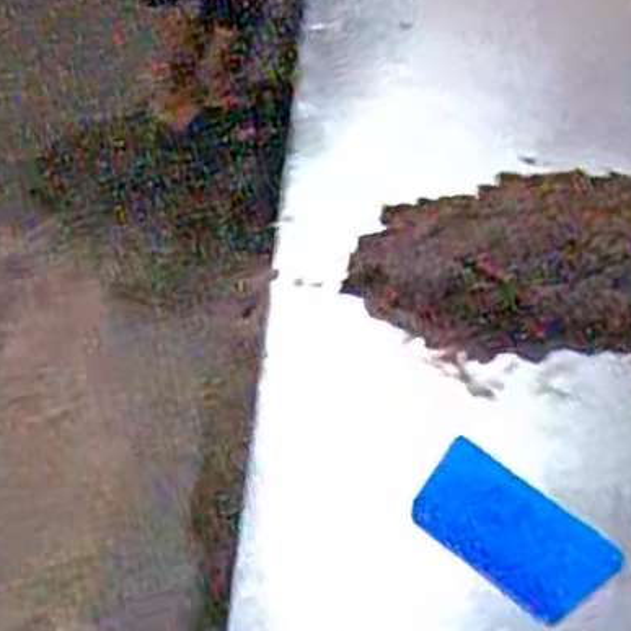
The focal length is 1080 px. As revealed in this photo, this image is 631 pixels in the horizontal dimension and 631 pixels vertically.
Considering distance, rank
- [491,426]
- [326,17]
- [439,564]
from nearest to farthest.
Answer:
[439,564] < [491,426] < [326,17]

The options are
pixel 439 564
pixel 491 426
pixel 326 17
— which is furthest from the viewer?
pixel 326 17

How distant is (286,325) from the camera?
2.641 ft

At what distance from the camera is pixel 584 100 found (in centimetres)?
129.9

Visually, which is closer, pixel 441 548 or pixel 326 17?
pixel 441 548

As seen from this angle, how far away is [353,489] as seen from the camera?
717 mm

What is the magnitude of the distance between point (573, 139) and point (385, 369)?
603 millimetres

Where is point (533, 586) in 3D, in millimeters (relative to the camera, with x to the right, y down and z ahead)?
(135, 168, 711)

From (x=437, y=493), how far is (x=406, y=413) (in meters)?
0.063

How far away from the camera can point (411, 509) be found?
722mm

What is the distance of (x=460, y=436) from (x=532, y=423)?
0.186 ft

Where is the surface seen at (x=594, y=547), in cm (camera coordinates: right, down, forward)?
(17.7, 14.6, 72.8)

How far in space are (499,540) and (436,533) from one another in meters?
0.042

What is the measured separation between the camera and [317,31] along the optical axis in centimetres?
110.6

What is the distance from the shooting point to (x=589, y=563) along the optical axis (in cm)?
72.1

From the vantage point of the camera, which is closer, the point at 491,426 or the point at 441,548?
the point at 441,548

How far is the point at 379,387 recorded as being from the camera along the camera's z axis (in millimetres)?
783

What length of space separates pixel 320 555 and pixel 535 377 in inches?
8.83

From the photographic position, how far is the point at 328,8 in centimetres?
109.0

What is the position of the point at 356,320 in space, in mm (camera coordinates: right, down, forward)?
(30, 3, 814)

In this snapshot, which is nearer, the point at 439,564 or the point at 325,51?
the point at 439,564

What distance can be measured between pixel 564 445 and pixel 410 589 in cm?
17.0

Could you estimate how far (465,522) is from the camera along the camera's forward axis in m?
0.728
